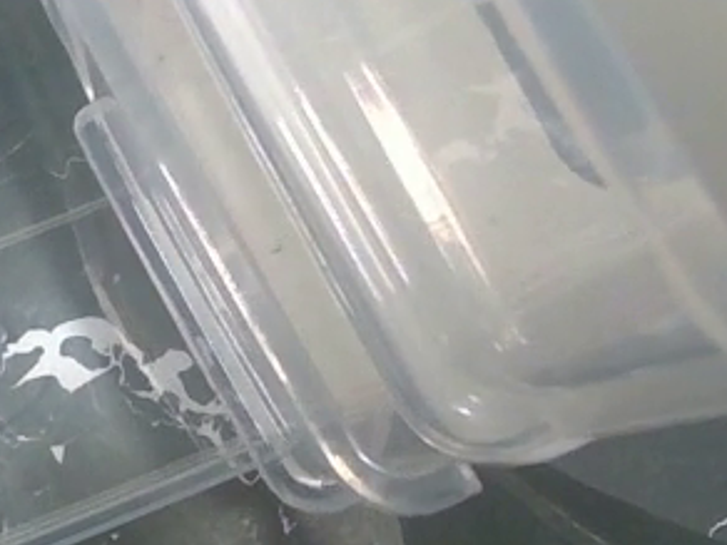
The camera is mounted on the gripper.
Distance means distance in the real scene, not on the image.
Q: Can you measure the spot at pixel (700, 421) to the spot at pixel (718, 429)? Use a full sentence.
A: The spot at pixel (718, 429) lies at a distance from the spot at pixel (700, 421) of about 0.4 cm.
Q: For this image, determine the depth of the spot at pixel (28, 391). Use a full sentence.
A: The estimated depth of the spot at pixel (28, 391) from the camera is 23.4 cm.
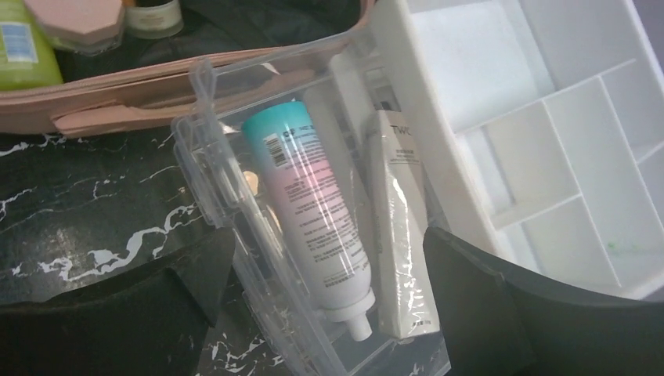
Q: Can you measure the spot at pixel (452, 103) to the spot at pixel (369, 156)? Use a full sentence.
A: The spot at pixel (369, 156) lies at a distance from the spot at pixel (452, 103) of about 7.0 cm.
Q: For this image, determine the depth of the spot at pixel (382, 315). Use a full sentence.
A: The estimated depth of the spot at pixel (382, 315) from the camera is 23.8 cm.
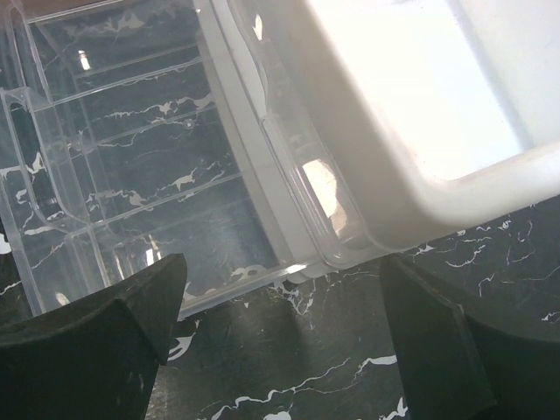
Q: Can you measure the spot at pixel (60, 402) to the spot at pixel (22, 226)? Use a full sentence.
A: The spot at pixel (22, 226) lies at a distance from the spot at pixel (60, 402) of about 26.4 cm.
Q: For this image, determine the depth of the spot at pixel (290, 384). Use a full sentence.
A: The estimated depth of the spot at pixel (290, 384) from the camera is 27.8 cm.
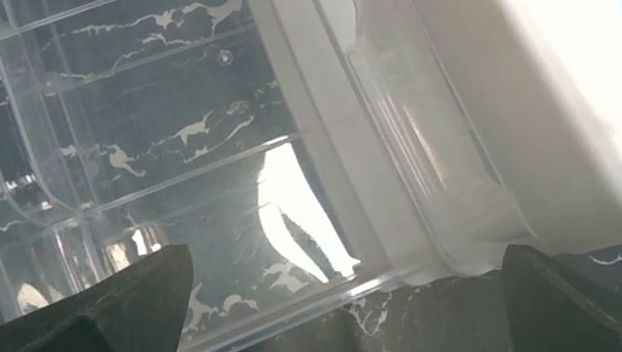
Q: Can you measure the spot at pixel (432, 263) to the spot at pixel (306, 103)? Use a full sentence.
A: The spot at pixel (306, 103) lies at a distance from the spot at pixel (432, 263) of about 10.9 cm.
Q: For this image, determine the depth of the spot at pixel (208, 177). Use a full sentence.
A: The estimated depth of the spot at pixel (208, 177) from the camera is 31.2 cm.
